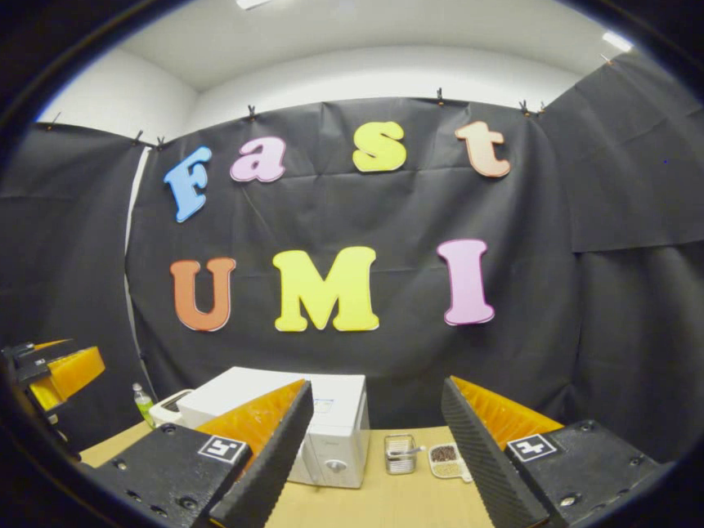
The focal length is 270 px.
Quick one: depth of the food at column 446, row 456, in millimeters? 455 millimeters
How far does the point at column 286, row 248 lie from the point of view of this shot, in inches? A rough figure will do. 34 inches
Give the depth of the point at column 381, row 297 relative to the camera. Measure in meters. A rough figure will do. 0.81 meters
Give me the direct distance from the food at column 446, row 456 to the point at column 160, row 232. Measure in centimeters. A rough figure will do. 136 centimeters
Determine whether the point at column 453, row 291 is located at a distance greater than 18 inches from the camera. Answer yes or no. yes
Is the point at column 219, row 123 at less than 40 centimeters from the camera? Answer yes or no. no
